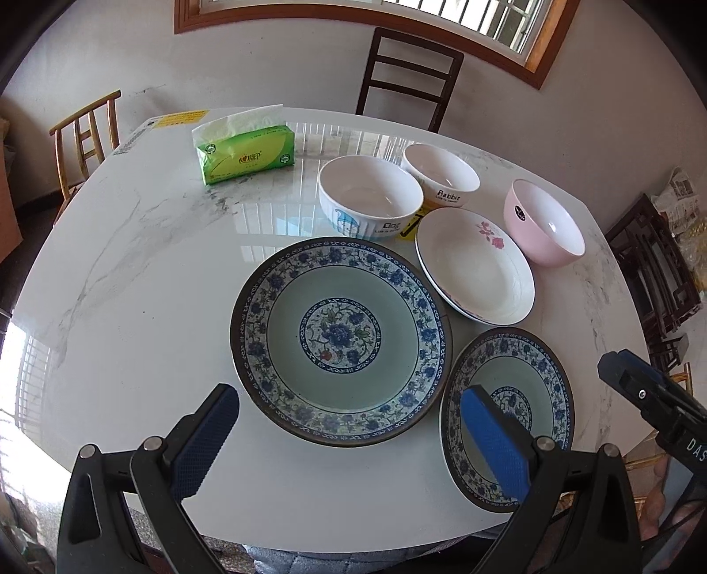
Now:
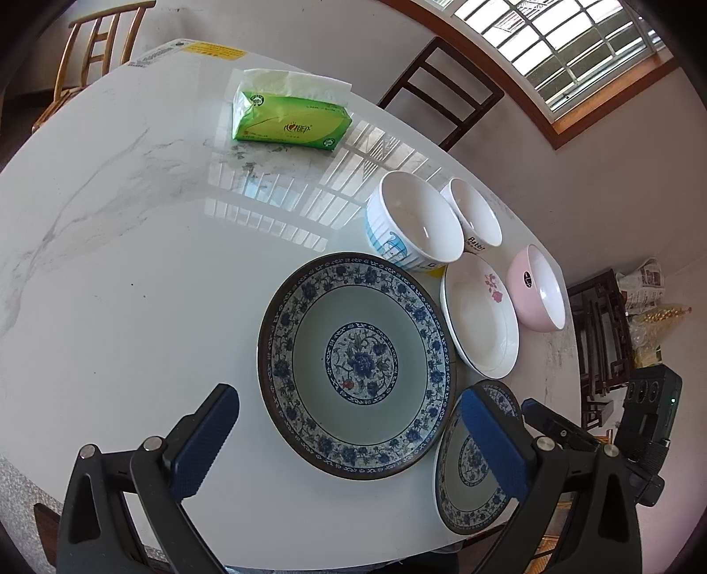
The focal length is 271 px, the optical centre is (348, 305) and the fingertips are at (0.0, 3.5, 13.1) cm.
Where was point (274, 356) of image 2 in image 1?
[247, 338]
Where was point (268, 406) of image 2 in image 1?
[243, 380]
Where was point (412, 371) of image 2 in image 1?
[398, 334]
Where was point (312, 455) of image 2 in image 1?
[287, 423]
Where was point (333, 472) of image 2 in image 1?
[313, 440]
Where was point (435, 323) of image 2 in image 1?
[416, 281]
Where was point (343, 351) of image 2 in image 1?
[316, 326]
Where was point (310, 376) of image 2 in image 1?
[286, 352]
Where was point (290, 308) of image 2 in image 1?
[259, 298]
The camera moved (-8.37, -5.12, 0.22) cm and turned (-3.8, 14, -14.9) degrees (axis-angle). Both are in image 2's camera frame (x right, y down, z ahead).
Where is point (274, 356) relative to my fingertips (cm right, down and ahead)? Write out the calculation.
In image 1: (247, 338)
Lens distortion: small
With the camera's turn undone = (247, 338) rotated by (3.8, -14, 14.9) degrees = (160, 283)
Shift in x = 160 − 274 = -114 px
Pixels from centre = 160 − 348 = -188 px
Depth = (focal length × move right − pixels from centre × move ahead) ÷ shift = (271 × (-8.37) − (-188) × 0.22) ÷ (-114) = (-2268.27 − (-41.36)) ÷ (-114) = -2226.91 ÷ (-114) = 19.5 cm
Right of the camera ≈ -5.6 cm
Down from the camera ≈ 3.8 cm
From the fingertips = (right, down, depth) − fingertips = (-5.6, 3.8, 19.5) − (0.0, 3.5, 13.1) = (-5.6, 0.3, 6.4) cm
Is that point where the fingertips would close? no
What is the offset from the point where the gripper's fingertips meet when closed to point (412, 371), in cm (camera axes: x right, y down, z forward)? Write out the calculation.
In image 1: (398, 334)
Lens distortion: small
With the camera's turn undone = (398, 334) rotated by (3.8, -14, 14.9) degrees = (325, 319)
Shift in x = 325 − 412 = -87 px
Pixels from centre = 325 − 348 = -23 px
Depth = (focal length × move right − pixels from centre × move ahead) ÷ shift = (271 × (-8.37) − (-23) × 0.22) ÷ (-87) = (-2268.27 − (-5.06)) ÷ (-87) = -2263.21 ÷ (-87) = 26.0 cm
Right of the camera ≈ 6.3 cm
Down from the camera ≈ 6.6 cm
From the fingertips = (right, down, depth) − fingertips = (6.3, 6.6, 26.0) − (0.0, 3.5, 13.1) = (6.3, 3.1, 12.9) cm
Is that point where the fingertips would close? no
